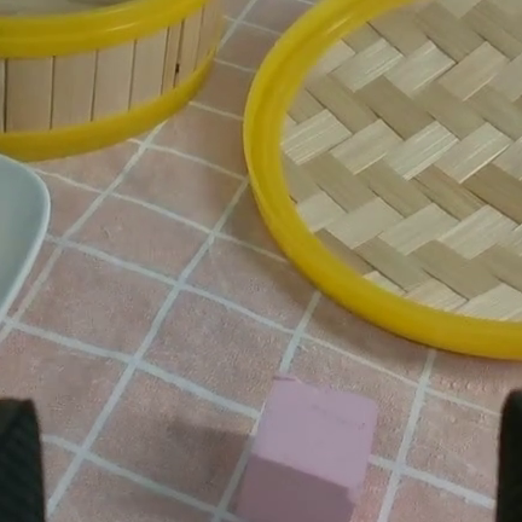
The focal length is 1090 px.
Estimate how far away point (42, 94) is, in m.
0.446
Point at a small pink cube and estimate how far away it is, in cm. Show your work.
Location: (305, 471)
Opposite edges: (251, 448), (362, 480)
Span in pixels = √((362 − 251)² + (480 − 448)²) = 116 px
Actual span ≈ 3.4 cm
Distance = focal length × actual span ÷ span in pixels = 1090 × 3.4 ÷ 116 = 31.9 cm
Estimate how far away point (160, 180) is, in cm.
46.5
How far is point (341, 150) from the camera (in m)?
0.482
